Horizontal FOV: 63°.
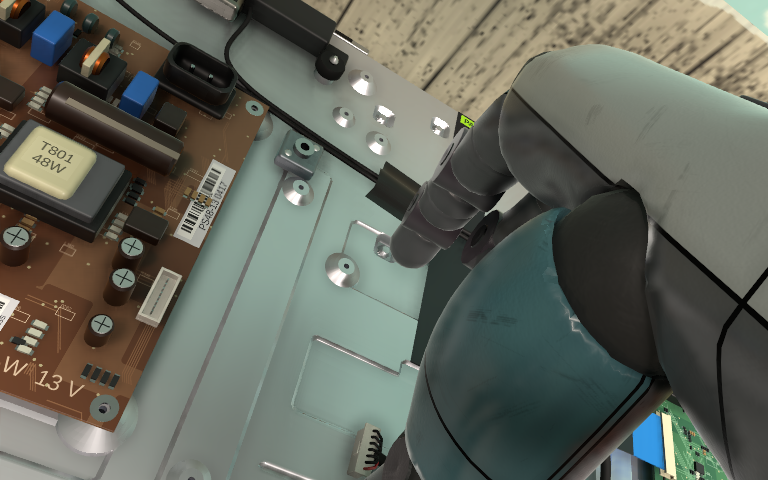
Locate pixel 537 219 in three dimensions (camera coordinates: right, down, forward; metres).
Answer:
(0.026, -0.003, 0.105)

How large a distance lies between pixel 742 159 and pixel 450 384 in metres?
0.056

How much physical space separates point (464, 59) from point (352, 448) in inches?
11.54

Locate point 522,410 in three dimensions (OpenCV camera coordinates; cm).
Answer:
(2.2, 2.7, 9.9)

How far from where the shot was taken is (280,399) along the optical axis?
0.246 meters

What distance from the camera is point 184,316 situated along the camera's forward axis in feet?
0.797

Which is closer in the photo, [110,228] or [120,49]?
[110,228]

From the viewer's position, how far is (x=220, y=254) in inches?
10.37

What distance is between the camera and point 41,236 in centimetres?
22.1

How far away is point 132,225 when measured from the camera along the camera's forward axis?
9.21 inches

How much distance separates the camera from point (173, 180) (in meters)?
0.259

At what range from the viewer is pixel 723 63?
0.402 m

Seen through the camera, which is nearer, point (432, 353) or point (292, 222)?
point (432, 353)

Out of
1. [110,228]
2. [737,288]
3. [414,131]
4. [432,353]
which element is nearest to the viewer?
[737,288]

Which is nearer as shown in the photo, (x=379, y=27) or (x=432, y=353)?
(x=432, y=353)

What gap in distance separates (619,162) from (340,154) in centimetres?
23.5

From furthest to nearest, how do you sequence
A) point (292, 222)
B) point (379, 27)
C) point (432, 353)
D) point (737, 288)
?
point (379, 27) > point (292, 222) > point (432, 353) > point (737, 288)

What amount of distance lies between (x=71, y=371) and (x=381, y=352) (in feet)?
0.415

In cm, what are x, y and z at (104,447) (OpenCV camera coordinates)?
(-9.2, 6.8, 20.7)

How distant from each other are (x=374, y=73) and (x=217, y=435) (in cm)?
23.0

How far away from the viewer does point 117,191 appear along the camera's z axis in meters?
0.234

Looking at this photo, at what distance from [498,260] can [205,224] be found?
7.00 inches

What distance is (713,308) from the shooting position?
7.5cm
